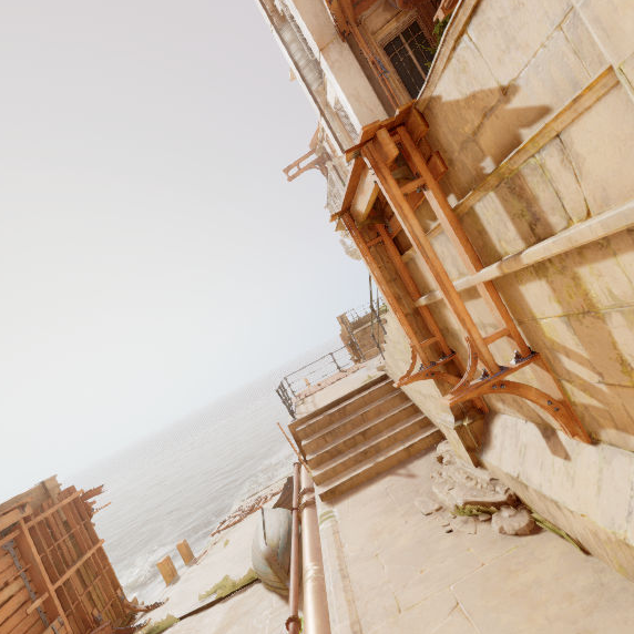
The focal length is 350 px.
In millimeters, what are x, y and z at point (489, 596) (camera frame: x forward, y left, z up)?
(3489, -1698, -2774)

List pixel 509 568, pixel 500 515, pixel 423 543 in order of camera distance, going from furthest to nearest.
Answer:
pixel 423 543
pixel 500 515
pixel 509 568

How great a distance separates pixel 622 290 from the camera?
7.67ft

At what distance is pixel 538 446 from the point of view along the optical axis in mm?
3975

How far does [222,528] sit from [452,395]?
66.1 ft

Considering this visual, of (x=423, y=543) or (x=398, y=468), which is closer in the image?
(x=423, y=543)

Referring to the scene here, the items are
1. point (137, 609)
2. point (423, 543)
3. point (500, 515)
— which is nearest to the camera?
point (500, 515)

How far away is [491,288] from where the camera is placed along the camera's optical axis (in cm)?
349

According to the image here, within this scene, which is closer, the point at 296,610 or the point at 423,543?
the point at 423,543

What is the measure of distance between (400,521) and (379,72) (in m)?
10.2

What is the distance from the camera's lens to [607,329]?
8.46 feet

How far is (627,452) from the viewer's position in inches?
116

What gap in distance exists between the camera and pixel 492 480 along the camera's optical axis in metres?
4.82

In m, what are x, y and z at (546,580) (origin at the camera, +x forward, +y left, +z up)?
(3.38, -2.18, -2.51)

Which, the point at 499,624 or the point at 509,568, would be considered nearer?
the point at 499,624

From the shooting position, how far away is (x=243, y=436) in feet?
210

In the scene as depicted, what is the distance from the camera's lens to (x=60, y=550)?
10564 mm

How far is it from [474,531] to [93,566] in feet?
41.8

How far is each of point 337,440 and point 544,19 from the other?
805 centimetres

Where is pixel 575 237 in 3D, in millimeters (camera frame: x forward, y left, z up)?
(2301, -1624, 493)

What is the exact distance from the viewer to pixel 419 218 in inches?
174

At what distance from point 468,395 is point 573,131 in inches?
84.8

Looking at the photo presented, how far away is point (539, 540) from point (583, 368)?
7.22 ft
